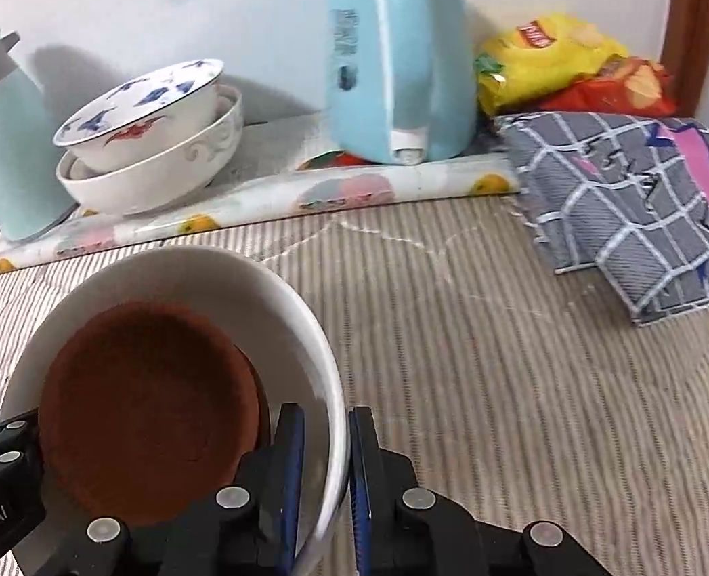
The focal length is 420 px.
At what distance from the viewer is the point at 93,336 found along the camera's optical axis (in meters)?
0.116

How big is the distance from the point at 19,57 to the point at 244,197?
0.383 meters

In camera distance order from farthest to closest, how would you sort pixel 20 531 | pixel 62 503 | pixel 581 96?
pixel 581 96, pixel 62 503, pixel 20 531

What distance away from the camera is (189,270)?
0.431 feet

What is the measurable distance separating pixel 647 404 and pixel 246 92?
0.498 metres

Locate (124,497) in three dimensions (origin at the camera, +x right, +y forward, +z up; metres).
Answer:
(-0.071, 0.103, -0.064)

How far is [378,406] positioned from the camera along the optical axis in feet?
0.782

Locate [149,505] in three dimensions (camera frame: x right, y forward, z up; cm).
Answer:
(-6.3, 10.5, -6.7)

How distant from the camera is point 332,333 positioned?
0.274 m

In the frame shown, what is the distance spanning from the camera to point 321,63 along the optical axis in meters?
0.431

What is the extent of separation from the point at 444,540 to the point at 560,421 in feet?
0.636

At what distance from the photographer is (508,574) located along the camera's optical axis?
62 millimetres

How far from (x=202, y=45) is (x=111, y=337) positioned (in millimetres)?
410

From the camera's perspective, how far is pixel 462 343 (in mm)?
261

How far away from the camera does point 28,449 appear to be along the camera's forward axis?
3.50 inches

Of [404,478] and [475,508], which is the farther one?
[475,508]

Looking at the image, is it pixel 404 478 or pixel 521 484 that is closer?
pixel 404 478
